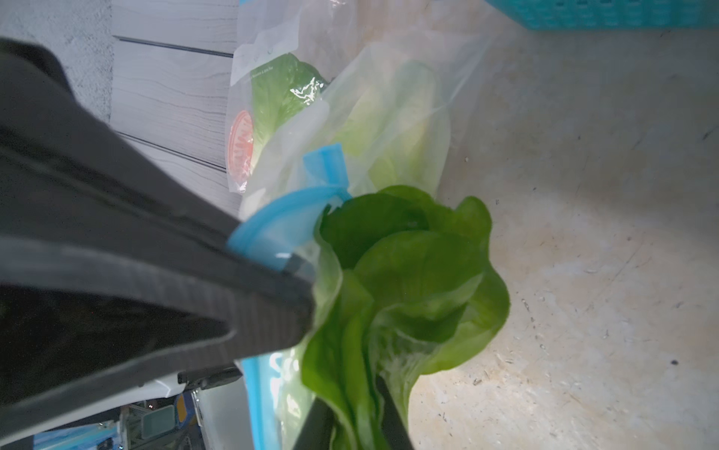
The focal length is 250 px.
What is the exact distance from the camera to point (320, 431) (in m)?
0.061

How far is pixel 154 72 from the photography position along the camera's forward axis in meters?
0.407

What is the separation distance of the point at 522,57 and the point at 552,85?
0.103 feet

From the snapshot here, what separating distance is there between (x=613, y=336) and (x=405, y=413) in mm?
172

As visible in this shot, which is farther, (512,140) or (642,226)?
(512,140)

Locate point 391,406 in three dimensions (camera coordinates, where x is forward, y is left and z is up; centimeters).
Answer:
(6.5, -1.0, -4.1)

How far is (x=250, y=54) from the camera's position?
301 mm

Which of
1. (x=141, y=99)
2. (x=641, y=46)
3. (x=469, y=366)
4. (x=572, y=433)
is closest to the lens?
(x=641, y=46)

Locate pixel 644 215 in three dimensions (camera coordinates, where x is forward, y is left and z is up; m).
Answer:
(0.148, -0.171, 0.013)

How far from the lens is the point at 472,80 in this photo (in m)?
0.213

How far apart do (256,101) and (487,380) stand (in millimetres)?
357

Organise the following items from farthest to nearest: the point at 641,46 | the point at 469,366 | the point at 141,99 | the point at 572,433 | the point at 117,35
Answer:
the point at 141,99
the point at 117,35
the point at 469,366
the point at 572,433
the point at 641,46

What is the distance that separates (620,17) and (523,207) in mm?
111

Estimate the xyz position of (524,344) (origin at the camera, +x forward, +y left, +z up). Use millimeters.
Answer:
(191, -129, -75)

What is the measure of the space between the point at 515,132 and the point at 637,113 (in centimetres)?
6.3

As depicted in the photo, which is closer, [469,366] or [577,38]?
[577,38]

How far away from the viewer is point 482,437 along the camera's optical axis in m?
0.211

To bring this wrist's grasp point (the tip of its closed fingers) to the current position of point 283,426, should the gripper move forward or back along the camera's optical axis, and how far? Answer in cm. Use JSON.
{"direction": "back", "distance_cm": 3.1}

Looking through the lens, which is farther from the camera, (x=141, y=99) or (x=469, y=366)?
(x=141, y=99)

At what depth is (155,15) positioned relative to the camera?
1.226 feet

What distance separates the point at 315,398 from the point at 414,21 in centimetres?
30.6

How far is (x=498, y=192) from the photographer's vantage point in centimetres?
20.2

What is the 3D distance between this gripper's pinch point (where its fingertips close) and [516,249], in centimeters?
16.4

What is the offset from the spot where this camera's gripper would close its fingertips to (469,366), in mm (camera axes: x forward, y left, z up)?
(123, -99, -53)

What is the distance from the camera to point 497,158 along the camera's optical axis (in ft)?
0.663

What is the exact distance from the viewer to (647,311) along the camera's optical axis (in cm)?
14.7

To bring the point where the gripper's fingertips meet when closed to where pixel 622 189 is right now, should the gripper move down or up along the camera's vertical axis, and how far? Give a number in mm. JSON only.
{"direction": "up", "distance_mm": 79}
